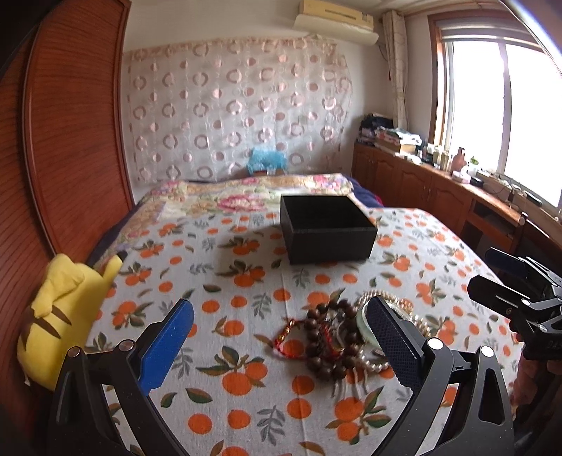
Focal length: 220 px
pixel column 268, row 87 compared to pixel column 227, row 179, nearer:
pixel column 268, row 87
camera range to pixel column 329, row 262:
31.4 cm
measured distance pixel column 268, row 87 to pixel column 227, row 179:
102.3 cm
camera depth of pixel column 110, row 223:
85.4 cm
how much farther pixel column 198, row 217 is than pixel column 126, row 302:
19.7 cm
measured distance pixel column 198, row 217 to pixel column 110, row 223:
83.0 cm
pixel column 397, row 125 z distance from camera:
174.9 cm
